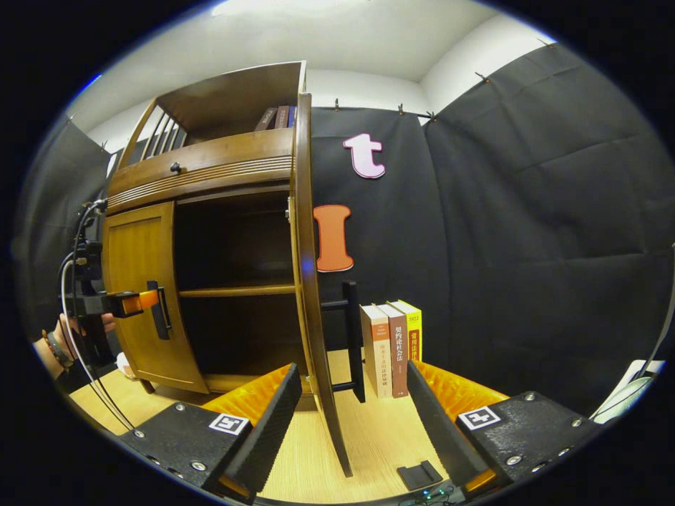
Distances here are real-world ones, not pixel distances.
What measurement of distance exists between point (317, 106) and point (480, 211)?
1.29m

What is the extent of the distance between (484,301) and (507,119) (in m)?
0.95

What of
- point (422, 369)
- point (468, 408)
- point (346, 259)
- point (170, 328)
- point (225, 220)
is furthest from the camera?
point (346, 259)

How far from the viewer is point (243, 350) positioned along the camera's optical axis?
67.9 centimetres

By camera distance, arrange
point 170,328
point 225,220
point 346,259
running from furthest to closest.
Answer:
point 346,259 > point 225,220 > point 170,328

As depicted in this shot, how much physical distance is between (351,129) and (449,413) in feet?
4.95

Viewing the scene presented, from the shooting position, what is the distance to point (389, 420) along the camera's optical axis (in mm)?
405

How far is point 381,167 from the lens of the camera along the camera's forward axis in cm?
117.9

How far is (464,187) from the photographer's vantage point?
98.4 cm

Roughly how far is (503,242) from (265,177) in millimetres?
893

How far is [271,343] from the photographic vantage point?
738 millimetres

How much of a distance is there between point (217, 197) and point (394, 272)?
86.2cm

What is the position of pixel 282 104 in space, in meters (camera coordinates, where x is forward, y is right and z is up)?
(0.830, -0.263, 0.775)

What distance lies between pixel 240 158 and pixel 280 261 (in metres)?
0.41

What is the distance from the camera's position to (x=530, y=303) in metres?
0.61

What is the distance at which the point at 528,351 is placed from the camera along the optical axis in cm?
56.4

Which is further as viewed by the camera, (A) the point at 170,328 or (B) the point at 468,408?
(A) the point at 170,328

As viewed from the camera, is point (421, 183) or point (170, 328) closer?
point (170, 328)

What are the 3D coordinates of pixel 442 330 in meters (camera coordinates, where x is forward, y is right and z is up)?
(1.002, 0.516, -0.436)

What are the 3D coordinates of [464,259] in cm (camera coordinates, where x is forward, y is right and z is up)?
(97.6, 60.0, -3.3)

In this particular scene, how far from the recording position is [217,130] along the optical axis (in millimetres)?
947

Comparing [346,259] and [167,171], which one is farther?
[346,259]

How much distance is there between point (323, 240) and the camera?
1.05 m
